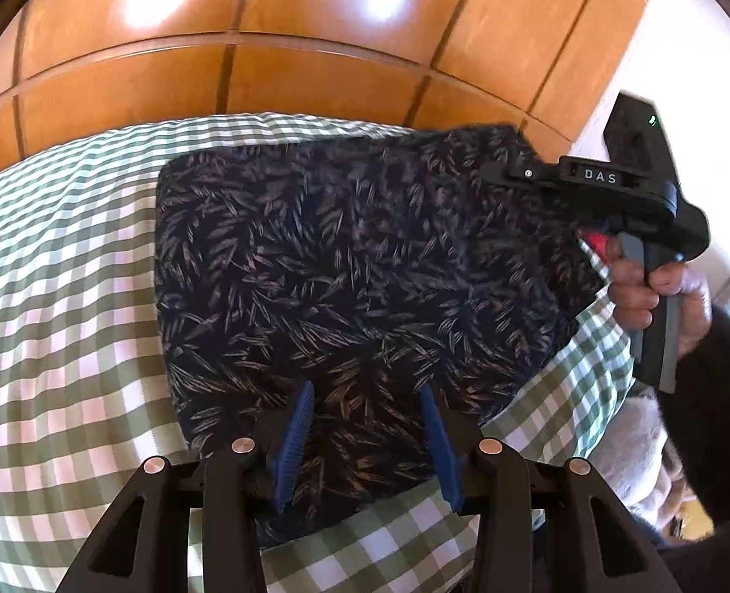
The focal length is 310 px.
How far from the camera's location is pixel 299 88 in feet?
1.460

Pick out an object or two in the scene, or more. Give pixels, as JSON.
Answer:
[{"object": "wooden wardrobe", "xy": [278, 54]}]

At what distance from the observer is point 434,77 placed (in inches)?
20.94

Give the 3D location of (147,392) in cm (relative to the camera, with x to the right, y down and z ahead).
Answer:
(-11.0, 4.7, 12.3)

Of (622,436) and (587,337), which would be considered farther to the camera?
(622,436)

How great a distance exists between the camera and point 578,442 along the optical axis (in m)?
0.184

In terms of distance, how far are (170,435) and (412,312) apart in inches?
5.31

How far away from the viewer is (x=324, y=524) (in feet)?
0.305

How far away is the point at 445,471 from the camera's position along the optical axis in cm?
7.3

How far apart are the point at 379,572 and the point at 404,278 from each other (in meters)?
0.150

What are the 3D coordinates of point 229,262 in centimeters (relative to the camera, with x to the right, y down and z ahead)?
(-6.5, -1.7, 13.7)

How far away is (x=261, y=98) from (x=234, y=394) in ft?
1.669

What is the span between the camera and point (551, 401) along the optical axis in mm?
197

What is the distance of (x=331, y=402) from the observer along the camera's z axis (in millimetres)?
120

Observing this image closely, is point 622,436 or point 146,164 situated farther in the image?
point 622,436

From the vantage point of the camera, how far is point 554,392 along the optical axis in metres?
0.205

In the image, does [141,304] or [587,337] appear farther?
[587,337]

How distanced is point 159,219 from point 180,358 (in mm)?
83
